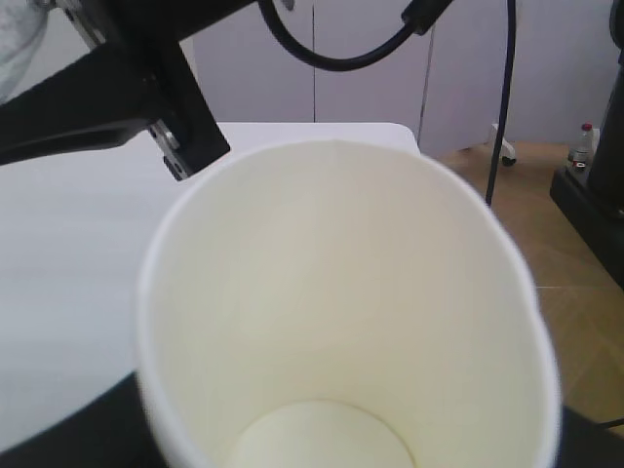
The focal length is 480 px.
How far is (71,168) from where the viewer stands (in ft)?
1.55

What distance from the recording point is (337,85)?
6.240 feet

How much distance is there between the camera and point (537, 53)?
2139 mm

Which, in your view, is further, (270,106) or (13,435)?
(270,106)

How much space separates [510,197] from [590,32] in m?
0.81

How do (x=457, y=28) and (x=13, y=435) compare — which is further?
(x=457, y=28)

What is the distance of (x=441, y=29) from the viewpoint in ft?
6.18

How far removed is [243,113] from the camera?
189.7cm

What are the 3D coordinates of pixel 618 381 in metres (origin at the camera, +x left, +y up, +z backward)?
(-0.811, -0.433, -1.278)

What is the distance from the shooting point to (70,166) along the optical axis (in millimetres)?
478

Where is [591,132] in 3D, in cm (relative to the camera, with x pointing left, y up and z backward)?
(-135.7, 41.8, -235.3)

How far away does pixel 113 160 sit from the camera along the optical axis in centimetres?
48.8

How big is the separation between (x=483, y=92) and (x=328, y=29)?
0.76m

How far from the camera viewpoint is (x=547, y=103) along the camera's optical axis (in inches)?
90.01

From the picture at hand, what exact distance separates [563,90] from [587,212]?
222.0 cm

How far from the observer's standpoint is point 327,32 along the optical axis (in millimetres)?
1768

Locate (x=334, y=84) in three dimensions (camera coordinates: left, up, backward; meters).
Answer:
(-0.090, 0.528, -1.896)

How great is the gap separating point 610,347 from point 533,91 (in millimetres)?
1300

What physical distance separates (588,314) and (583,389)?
0.31 metres

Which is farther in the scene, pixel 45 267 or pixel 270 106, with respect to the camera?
pixel 270 106

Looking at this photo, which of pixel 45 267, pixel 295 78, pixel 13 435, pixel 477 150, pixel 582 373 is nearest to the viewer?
pixel 13 435

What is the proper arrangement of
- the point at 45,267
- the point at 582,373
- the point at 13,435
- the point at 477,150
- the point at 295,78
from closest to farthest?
the point at 13,435 → the point at 45,267 → the point at 582,373 → the point at 295,78 → the point at 477,150

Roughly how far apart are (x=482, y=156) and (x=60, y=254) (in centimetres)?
224.6
